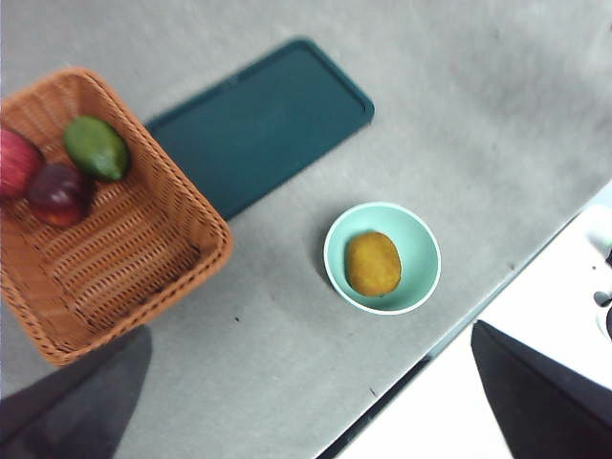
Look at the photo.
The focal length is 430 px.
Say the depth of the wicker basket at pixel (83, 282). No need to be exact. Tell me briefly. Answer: Maybe 18 in.
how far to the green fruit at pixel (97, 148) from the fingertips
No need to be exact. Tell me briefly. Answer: Something like 16 in.
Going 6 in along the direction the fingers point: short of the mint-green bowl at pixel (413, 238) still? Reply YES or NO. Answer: YES
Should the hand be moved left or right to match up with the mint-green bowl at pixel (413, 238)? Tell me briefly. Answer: It's right for the mint-green bowl at pixel (413, 238).
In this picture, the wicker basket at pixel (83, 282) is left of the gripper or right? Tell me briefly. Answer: Left, judging by the image.
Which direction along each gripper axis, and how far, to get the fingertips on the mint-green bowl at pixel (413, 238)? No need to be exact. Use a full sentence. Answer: It's 4 in to the right, 4 in down and 13 in forward.
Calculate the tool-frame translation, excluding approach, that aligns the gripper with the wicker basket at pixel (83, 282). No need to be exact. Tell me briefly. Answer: Go 9 in to the left and 5 in down.
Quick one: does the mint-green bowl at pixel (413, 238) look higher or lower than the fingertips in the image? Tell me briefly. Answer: The mint-green bowl at pixel (413, 238) is higher in the image.
